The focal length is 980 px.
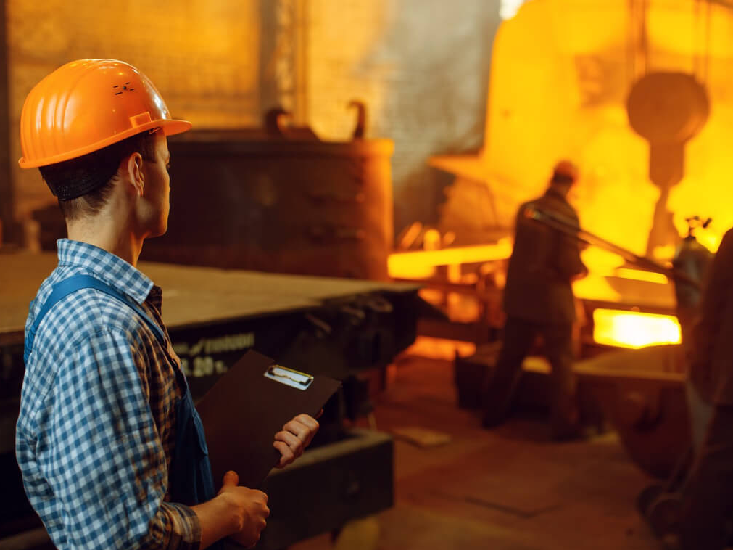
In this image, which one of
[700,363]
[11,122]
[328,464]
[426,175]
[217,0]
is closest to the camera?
[328,464]

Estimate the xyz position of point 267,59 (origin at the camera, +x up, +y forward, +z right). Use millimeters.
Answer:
(3097, 14127, -1424)

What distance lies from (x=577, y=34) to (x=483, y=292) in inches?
226

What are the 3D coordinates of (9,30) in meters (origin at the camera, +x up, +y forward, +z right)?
(2.71, 11.00, -3.96)

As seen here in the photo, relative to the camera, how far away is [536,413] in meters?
7.03

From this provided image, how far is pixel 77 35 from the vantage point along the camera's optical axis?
1184 cm

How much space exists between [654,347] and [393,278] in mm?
3777

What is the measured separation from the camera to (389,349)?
3755 millimetres

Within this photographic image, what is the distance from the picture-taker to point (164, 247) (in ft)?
22.3

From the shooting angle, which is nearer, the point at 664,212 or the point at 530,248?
the point at 530,248

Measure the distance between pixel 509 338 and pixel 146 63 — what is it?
777 cm

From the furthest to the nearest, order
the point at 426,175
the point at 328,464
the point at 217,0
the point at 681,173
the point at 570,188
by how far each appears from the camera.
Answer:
the point at 426,175 → the point at 217,0 → the point at 681,173 → the point at 570,188 → the point at 328,464

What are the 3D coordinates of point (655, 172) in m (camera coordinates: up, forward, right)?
(0.83, 7.90, 2.34)

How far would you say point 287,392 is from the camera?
176 centimetres

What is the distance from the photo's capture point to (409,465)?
596 centimetres

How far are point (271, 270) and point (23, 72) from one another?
5.89 m

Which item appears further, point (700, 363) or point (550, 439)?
point (550, 439)

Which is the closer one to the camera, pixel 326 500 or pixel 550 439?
pixel 326 500

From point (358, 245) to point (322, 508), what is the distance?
3696 millimetres

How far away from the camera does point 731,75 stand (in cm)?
1103

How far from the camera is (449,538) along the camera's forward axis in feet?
15.4

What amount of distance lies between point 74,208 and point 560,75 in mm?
12019

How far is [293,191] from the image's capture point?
6.77 m
